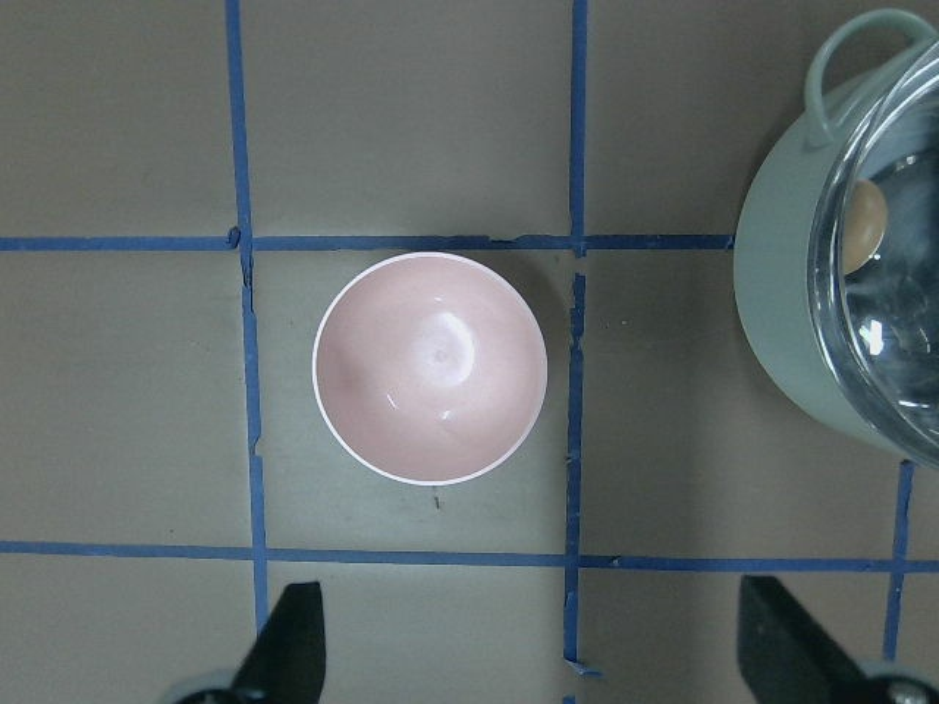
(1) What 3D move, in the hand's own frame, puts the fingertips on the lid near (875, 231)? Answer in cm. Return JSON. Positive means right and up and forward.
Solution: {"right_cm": 22.2, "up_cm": 10.4, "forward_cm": 24.7}
